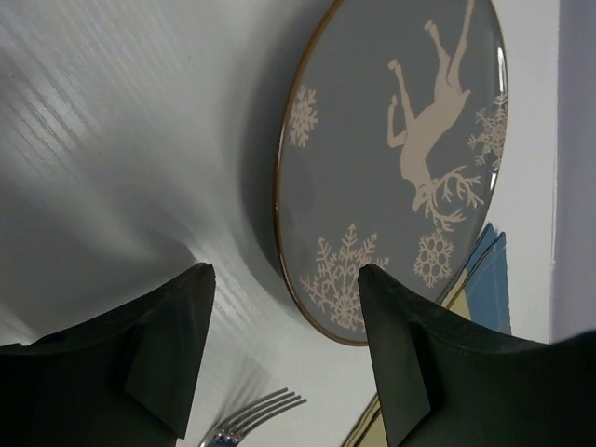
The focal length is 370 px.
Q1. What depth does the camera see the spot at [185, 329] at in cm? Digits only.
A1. 11.3

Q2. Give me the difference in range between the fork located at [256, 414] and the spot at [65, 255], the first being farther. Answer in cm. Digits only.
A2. 7.9

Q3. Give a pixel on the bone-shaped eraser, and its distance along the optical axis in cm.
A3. No bone-shaped eraser in view

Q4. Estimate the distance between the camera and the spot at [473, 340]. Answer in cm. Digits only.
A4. 7.0

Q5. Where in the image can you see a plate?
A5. [399, 141]

